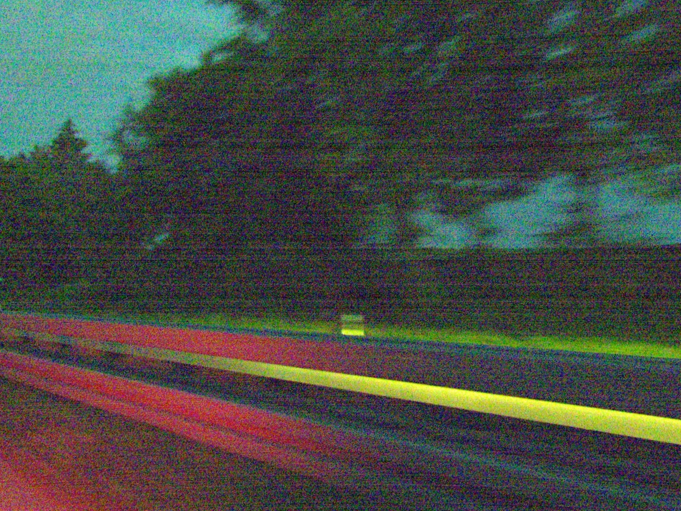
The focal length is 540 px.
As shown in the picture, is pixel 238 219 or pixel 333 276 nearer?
pixel 333 276

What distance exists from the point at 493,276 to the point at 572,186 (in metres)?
3.92

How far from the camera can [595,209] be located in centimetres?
1676

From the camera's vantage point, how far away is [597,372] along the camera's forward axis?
1143 cm

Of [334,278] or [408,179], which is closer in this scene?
[408,179]

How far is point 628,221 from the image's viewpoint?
1560 centimetres

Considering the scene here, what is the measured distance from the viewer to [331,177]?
72.1ft

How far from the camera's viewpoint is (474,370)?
36.6ft

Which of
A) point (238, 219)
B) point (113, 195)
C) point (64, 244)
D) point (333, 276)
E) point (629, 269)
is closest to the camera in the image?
point (629, 269)

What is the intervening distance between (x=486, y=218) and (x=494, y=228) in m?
0.64

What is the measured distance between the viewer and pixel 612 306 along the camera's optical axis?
15.5 metres

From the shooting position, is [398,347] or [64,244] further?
[64,244]

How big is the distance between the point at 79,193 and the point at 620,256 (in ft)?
110

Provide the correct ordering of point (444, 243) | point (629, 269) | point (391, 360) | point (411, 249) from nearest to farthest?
point (391, 360) → point (629, 269) → point (411, 249) → point (444, 243)

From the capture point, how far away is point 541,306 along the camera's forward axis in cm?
1668

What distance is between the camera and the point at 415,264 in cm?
1972

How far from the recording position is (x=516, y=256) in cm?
1817

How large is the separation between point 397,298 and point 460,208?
13.4ft

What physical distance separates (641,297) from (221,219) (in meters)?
18.0

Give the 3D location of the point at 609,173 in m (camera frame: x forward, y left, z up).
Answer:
(17.07, -8.67, 2.56)

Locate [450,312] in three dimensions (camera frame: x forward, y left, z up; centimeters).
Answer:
(1894, -393, -197)

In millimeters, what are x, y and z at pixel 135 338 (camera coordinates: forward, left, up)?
(19730, 7437, -2943)

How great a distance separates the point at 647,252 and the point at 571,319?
9.64ft
